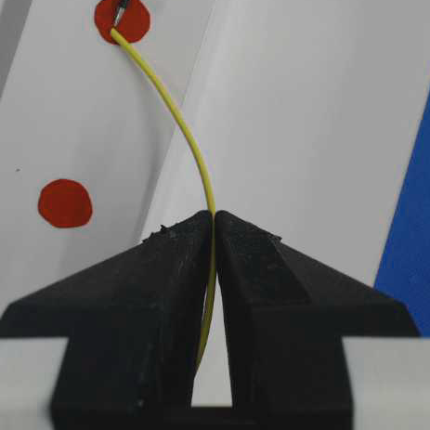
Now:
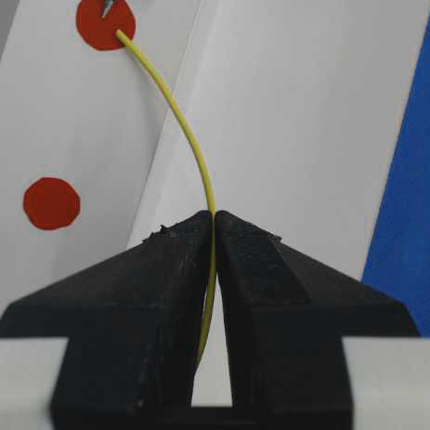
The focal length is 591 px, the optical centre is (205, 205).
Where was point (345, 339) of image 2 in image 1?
on the gripper
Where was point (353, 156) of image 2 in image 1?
[410, 5]
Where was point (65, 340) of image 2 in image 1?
on the gripper
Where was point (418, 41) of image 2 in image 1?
out of view
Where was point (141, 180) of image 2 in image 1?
[209, 0]
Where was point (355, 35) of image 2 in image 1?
out of view
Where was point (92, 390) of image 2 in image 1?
on the gripper
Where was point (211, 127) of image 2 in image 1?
out of view
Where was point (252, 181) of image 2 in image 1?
[310, 24]
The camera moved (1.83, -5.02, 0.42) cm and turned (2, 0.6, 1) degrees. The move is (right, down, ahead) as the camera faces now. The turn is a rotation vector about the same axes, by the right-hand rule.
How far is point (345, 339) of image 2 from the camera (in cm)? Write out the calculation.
Match in image 1: it moves with the camera, so can't triangulate
Estimated depth: about 7.1 cm
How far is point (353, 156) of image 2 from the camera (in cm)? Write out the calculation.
Match in image 1: (410, 5)
Lens distortion: small
Corrected for the turn = (410, 5) rotated by (-2, -0.6, -1) degrees = (398, 25)
Shift in y = 25 - 156 = -131 px
Pixels from centre = 25 - 205 = -180 px
Depth = (focal length * move down - pixels from centre * move ahead) / shift = (591 * (-5.02) - (-180) * 0.42) / (-131) = (-2966.82 - (-75.6)) / (-131) = -2891.22 / (-131) = 22.1 cm
